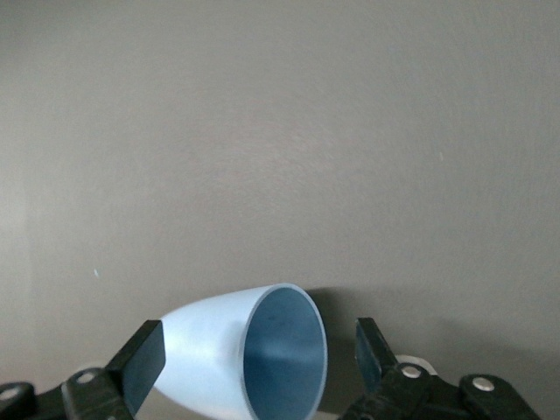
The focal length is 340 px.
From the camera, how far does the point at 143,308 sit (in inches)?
12.24

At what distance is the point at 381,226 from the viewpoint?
19.8 cm

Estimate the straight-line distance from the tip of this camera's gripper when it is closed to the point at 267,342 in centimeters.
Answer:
5.6

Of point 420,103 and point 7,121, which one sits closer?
point 420,103

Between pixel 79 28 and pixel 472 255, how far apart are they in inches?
16.53

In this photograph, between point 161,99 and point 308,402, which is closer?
point 308,402

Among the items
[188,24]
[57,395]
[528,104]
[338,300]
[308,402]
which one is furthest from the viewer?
[188,24]

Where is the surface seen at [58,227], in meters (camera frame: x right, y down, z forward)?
(-0.256, 0.015, 0.384)

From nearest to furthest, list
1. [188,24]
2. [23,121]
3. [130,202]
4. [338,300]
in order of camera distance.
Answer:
[338,300]
[188,24]
[130,202]
[23,121]

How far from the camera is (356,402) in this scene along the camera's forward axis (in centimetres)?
8.7

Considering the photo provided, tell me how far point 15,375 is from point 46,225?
220 mm

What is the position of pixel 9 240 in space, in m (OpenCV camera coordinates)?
(-0.365, 0.035, 0.448)

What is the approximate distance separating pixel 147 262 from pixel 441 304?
24.3cm

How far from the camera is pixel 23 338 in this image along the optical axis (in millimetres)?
434

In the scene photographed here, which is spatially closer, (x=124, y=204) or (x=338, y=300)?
(x=338, y=300)

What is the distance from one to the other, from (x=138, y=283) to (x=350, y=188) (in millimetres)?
220

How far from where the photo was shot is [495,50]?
0.550 ft

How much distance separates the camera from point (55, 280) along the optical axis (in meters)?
0.390

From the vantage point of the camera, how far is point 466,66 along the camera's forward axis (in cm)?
17.4

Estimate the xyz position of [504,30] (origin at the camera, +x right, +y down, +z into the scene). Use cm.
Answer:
(10.9, -9.0, 16.6)

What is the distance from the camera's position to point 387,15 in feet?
0.637

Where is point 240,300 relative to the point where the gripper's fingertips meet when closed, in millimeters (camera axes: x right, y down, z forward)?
(-14, -13, 27)

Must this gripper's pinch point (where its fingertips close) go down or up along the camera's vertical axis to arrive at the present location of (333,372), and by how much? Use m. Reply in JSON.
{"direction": "down", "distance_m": 0.039}

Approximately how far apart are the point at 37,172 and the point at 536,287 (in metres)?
0.491

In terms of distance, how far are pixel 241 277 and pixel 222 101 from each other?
0.134m

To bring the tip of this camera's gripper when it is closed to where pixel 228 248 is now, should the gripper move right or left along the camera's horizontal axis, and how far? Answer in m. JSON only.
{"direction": "left", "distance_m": 0.031}

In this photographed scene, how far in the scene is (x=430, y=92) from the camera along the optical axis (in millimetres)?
183
